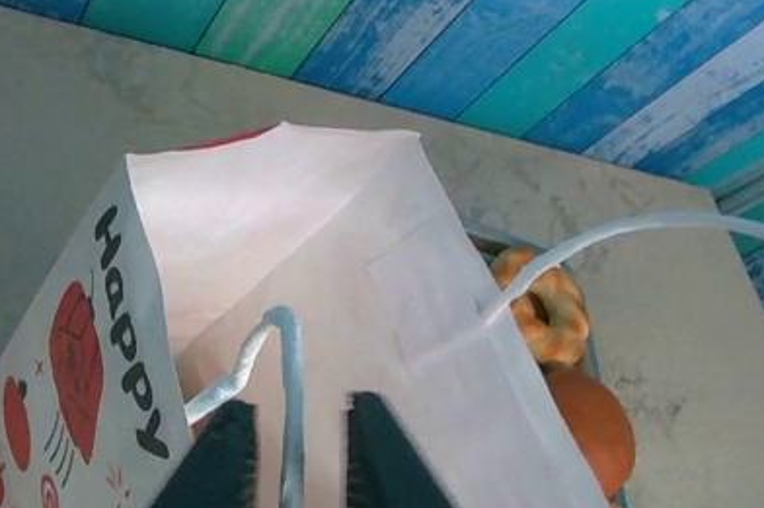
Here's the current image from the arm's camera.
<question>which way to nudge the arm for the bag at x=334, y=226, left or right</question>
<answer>Right.</answer>
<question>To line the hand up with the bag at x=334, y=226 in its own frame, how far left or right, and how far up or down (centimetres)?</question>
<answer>1.4 cm right, then 8.9 cm down.</answer>
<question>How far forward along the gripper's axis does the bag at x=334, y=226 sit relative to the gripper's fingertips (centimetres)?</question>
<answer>19.7 cm.</answer>
